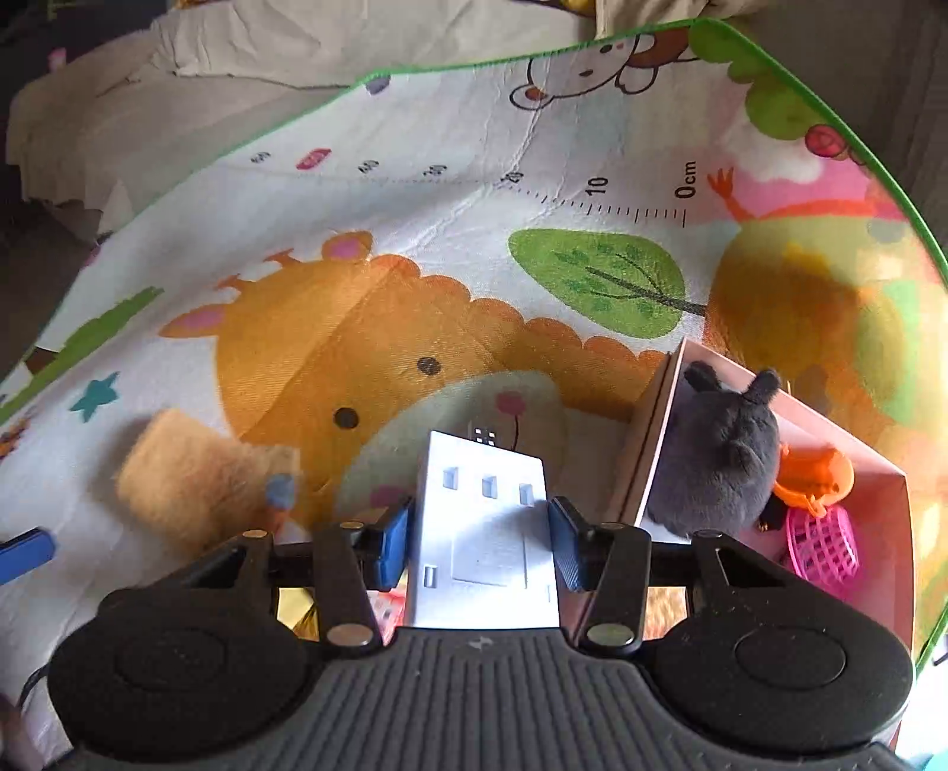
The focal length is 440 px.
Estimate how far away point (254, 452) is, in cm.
19.4
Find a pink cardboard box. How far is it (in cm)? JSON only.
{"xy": [652, 439], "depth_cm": 18.0}
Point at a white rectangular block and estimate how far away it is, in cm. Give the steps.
Position in the image: (483, 534)
Edges: (412, 529), (548, 532)
Size in the image = sqrt((548 - 412)^2 + (532 - 529)^2) = 136 px
Actual size ≈ 4.1 cm
Depth = focal length * actual size / size in the image = 440 * 4.1 / 136 = 13.3 cm
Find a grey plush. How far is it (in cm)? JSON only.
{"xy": [717, 469], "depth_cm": 17.4}
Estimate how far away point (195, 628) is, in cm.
4.7
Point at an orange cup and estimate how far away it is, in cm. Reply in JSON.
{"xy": [815, 475], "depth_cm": 19.5}
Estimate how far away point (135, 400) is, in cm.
20.5
